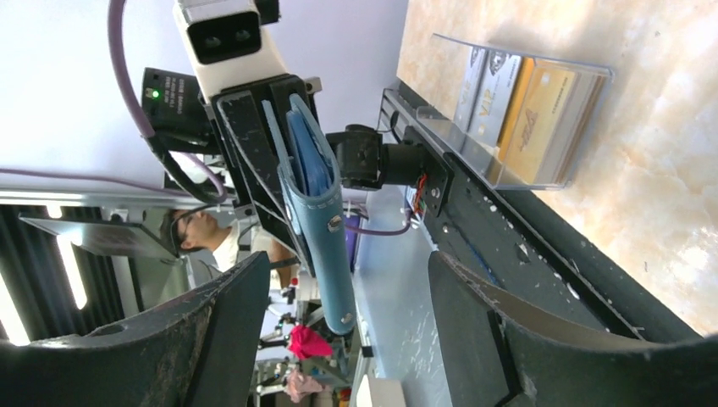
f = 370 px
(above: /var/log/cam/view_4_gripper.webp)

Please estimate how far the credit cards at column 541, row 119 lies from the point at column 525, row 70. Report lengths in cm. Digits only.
7
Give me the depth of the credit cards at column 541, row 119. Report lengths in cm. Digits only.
27
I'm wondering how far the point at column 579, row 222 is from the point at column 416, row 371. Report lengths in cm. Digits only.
39
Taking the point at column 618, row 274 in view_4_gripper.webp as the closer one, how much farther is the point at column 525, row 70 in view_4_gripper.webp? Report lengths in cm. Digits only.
6
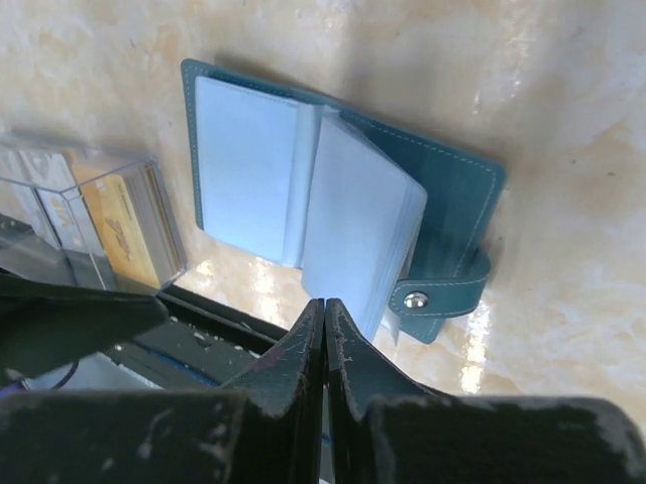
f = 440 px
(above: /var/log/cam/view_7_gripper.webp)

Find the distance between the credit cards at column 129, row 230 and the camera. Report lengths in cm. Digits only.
29
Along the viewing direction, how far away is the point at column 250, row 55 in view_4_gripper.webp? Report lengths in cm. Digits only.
24
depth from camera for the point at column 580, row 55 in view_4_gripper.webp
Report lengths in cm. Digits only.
27
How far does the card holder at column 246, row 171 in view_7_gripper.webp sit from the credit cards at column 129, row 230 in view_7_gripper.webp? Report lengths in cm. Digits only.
12
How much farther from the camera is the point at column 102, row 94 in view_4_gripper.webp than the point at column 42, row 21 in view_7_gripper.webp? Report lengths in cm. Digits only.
44
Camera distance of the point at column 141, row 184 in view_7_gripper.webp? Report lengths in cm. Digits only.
28
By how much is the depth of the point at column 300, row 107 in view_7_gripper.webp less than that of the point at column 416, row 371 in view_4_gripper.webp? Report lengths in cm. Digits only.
37
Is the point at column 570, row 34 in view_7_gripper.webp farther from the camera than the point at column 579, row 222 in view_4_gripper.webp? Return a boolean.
False
